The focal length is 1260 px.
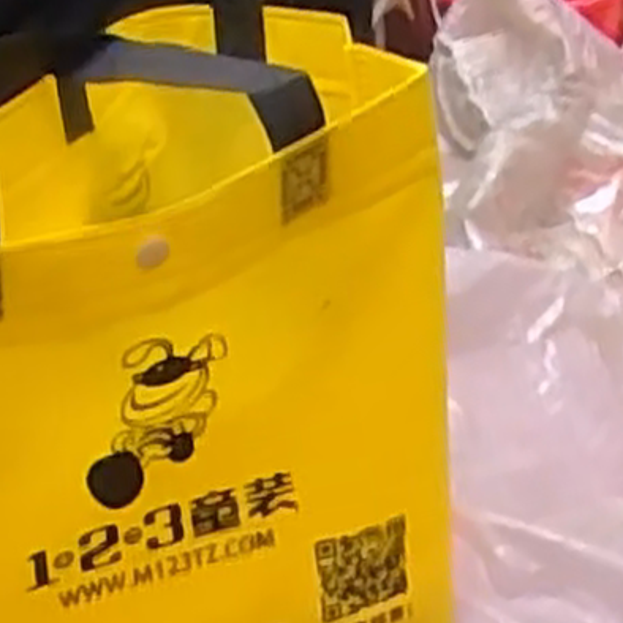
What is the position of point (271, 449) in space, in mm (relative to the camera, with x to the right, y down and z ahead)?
(-16, 53, 479)

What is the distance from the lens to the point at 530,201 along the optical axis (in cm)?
108.7

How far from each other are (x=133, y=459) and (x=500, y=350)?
394mm

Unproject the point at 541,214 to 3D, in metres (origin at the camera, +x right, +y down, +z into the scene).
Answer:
(0.197, -0.084, 1.094)

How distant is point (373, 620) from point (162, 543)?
108 mm

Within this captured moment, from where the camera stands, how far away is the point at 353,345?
0.483 m

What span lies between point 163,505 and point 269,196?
0.131 meters

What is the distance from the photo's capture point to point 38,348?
37.5cm

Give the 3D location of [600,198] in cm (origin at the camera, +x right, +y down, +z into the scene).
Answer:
(24.6, -9.7, 109.4)

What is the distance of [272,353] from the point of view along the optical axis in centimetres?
45.7

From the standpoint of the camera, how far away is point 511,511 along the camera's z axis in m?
0.607

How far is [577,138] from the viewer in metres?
1.092

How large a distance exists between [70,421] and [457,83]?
0.808 m

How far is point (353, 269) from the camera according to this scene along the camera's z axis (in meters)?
0.456

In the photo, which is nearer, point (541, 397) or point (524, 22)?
point (541, 397)

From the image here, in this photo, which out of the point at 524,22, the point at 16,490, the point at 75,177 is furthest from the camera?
the point at 524,22

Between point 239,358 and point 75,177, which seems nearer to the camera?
point 239,358

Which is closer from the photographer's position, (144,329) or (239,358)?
(144,329)

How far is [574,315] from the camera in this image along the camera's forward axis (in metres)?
0.856

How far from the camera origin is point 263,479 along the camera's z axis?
47.8 cm

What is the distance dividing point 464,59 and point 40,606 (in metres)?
0.807

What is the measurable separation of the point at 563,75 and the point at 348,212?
676 mm

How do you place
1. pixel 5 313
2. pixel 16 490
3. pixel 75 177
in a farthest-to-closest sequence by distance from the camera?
pixel 75 177
pixel 16 490
pixel 5 313
